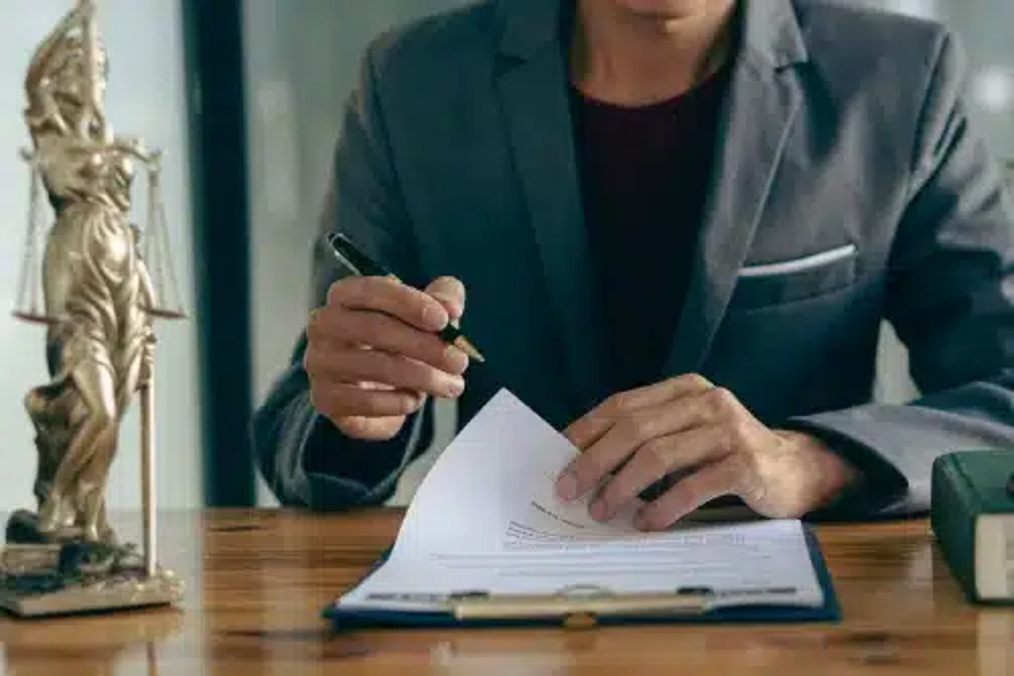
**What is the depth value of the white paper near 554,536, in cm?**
124.4

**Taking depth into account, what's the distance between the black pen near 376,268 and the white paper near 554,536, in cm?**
24.8

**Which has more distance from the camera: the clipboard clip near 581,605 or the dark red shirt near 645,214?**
dark red shirt

